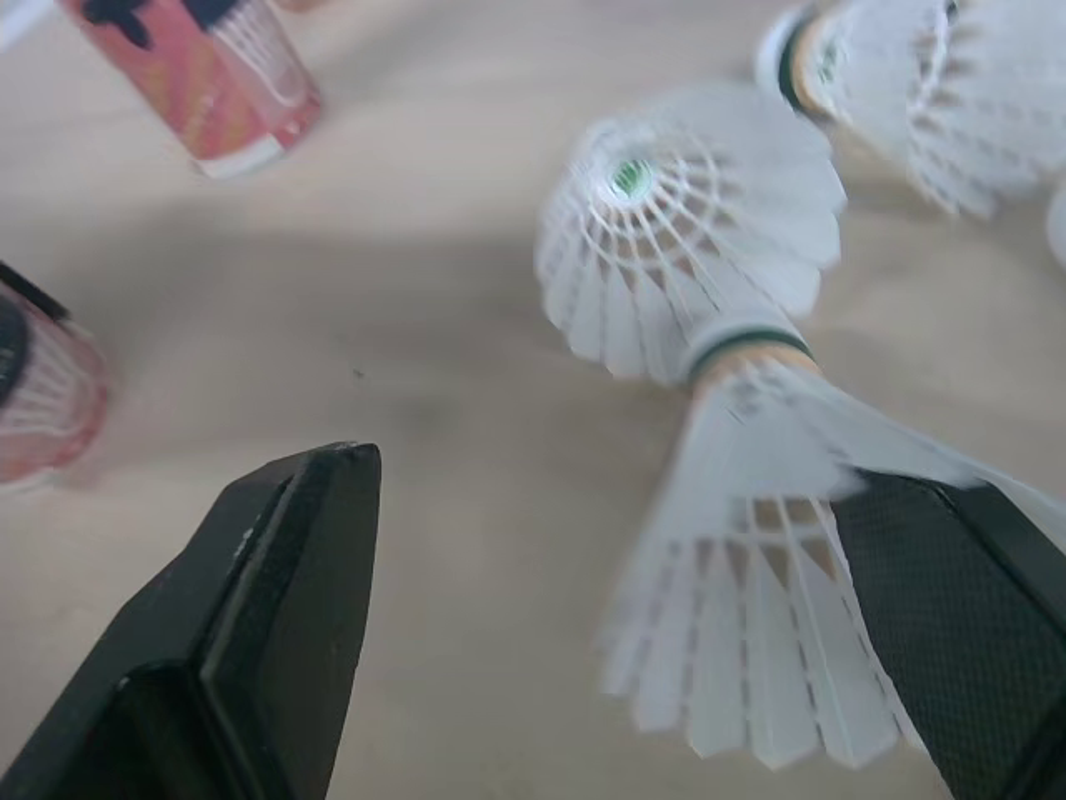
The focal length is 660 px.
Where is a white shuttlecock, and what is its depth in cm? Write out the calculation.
Location: (697, 204)
Edges: (545, 301), (830, 151)
Span in the image = √((830 - 545)² + (301 - 151)²) = 322 px
Real span ≈ 7.1 cm
Distance = focal length · real span / span in the image = 660 · 7.1 / 322 = 14.6 cm
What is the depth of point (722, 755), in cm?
10.0
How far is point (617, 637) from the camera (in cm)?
11.6
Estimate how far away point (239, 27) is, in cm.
25.1
